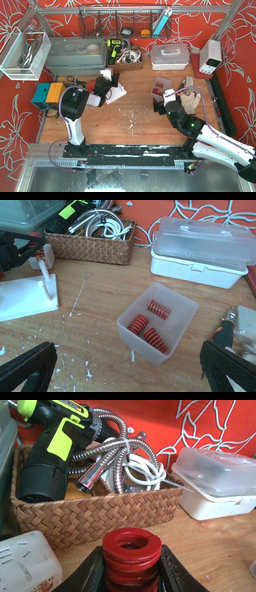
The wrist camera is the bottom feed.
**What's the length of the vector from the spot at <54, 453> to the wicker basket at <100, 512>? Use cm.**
9 centimetres.

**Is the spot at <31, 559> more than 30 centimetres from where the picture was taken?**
No.

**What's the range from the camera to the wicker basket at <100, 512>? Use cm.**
21 centimetres.

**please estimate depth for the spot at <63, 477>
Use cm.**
19 centimetres.

